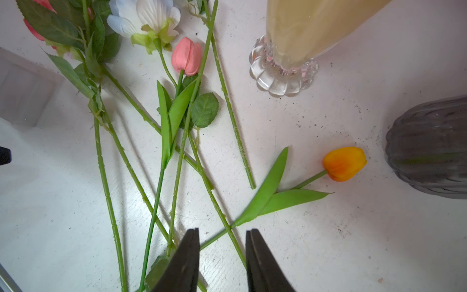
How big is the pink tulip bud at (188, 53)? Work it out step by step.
Physical span ≈ 3.6 cm
Opposite edges: (182, 69), (193, 42)
Apparent span = √((193 − 182)² + (69 − 42)²) = 29 px
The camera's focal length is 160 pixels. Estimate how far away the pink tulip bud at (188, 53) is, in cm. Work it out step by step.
Distance = focal length × physical span ÷ apparent span = 160 × 3.6 ÷ 29 = 19.9 cm
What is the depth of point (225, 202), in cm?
22.0
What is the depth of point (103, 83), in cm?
24.7
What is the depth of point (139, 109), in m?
0.23
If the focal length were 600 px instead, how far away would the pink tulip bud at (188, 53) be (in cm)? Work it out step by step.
Distance = focal length × physical span ÷ apparent span = 600 × 3.6 ÷ 29 = 74.5 cm
